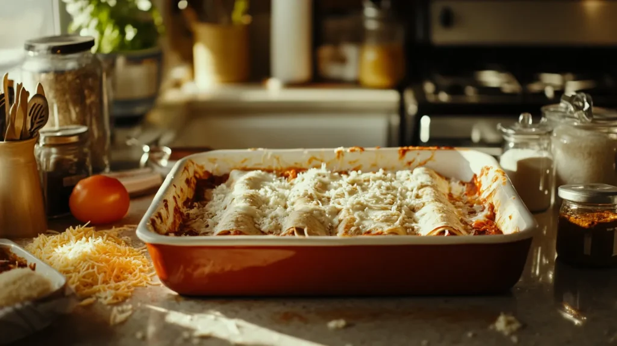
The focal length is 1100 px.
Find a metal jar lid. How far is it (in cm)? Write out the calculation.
Pixel: (59, 44)
Opposite edges: (23, 46), (94, 43)
Size in the image = sqrt((94 - 23)**2 + (46 - 43)**2) = 71 px
Physical size ~ 8.4 cm
Distance = focal length * physical size / size in the image = 1100 * 8.4 / 71 = 130.1 cm
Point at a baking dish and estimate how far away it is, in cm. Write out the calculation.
Pixel: (337, 252)
Opposite edges: (137, 234), (532, 234)
Size in the image = 532 - 137 = 395 px
Physical size ~ 37.4 cm
Distance = focal length * physical size / size in the image = 1100 * 37.4 / 395 = 104.2 cm
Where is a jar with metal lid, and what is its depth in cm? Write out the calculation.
Pixel: (72, 88)
Opposite edges: (45, 37), (108, 169)
Size in the image = sqrt((108 - 45)**2 + (169 - 37)**2) = 146 px
Physical size ~ 17.6 cm
Distance = focal length * physical size / size in the image = 1100 * 17.6 / 146 = 132.6 cm
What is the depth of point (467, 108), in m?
1.87
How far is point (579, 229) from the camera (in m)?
1.10
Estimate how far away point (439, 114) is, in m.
1.88
